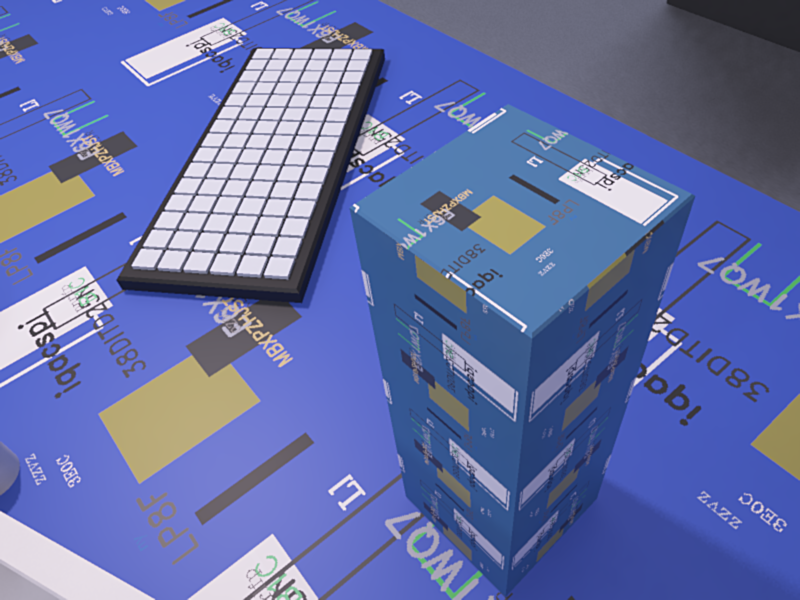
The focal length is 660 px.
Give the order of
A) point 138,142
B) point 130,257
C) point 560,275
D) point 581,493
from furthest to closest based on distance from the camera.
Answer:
point 138,142, point 130,257, point 581,493, point 560,275

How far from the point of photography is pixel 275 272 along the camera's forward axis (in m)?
0.43

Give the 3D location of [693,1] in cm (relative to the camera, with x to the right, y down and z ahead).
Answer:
(84.5, -86.0, 190.6)

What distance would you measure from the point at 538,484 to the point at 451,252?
0.343 feet

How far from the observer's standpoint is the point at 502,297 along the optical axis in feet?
0.54

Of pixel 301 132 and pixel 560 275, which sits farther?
pixel 301 132

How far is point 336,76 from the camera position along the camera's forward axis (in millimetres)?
582

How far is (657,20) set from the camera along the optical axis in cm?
192.3

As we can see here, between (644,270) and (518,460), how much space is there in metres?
0.07

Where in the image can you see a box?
(513, 326)

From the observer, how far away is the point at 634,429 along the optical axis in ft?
1.17

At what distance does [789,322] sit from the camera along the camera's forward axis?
0.39 meters

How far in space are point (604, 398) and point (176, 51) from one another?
604 mm

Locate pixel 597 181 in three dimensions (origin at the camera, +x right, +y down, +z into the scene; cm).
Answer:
(5.6, -3.4, 18.8)

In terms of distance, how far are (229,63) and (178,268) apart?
0.29 meters

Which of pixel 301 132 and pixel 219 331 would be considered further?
pixel 301 132

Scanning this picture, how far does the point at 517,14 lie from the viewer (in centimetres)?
201.9

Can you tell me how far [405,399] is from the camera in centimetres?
25.2
